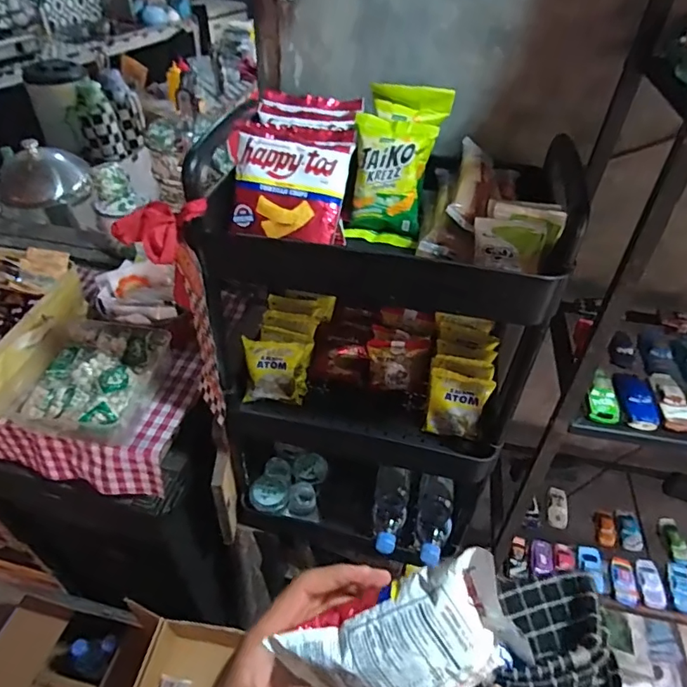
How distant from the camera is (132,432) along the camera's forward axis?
29.33 inches

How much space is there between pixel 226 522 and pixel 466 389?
1.592 ft

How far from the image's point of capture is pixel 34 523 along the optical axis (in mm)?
1184

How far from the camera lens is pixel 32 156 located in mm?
1155

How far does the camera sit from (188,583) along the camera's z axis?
104.9 centimetres

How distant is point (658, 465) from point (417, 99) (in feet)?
2.860

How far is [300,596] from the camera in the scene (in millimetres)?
317

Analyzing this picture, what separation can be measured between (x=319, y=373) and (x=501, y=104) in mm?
486

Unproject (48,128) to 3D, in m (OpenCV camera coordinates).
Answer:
(-1.226, -0.894, 2.034)

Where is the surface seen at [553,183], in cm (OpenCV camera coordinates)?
(26.0, -19.8, 60.6)

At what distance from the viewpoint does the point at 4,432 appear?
2.566 feet

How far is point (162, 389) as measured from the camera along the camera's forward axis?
0.810 metres

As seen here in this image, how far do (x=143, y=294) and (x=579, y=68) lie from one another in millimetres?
745

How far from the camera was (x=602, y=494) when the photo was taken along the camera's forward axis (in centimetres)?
104.2

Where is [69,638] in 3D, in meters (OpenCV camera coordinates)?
(-0.605, 0.651, 1.097)

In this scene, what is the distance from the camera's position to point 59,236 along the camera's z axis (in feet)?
3.612

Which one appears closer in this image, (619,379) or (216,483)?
(619,379)

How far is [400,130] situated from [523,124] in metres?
0.190

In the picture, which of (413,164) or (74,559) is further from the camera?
(74,559)

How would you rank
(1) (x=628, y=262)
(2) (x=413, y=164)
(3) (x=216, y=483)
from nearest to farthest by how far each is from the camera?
(1) (x=628, y=262) < (2) (x=413, y=164) < (3) (x=216, y=483)

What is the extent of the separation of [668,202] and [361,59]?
0.434 m

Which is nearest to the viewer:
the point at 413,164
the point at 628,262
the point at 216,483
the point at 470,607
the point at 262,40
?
the point at 470,607

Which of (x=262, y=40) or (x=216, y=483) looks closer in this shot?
(x=262, y=40)
